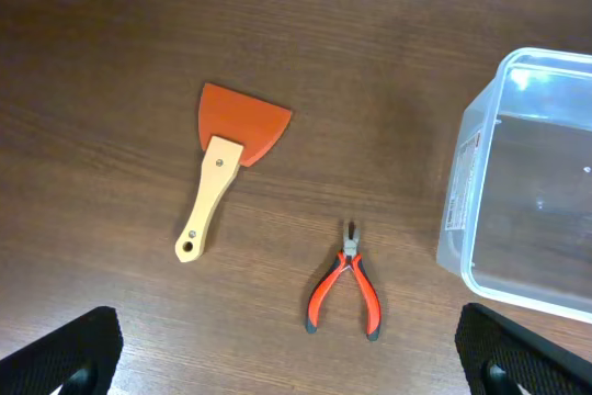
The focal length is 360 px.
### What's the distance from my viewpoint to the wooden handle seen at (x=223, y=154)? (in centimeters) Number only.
35.8

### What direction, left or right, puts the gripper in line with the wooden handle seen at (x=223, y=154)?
left

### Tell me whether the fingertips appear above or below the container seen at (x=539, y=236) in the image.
below

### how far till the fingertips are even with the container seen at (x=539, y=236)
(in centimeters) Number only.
21.9

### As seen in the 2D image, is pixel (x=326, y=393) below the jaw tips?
yes

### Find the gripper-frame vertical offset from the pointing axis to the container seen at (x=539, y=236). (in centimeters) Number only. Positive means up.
-11.0

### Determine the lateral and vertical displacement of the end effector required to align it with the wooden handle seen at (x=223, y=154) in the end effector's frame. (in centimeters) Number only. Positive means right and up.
-6.8, -4.6

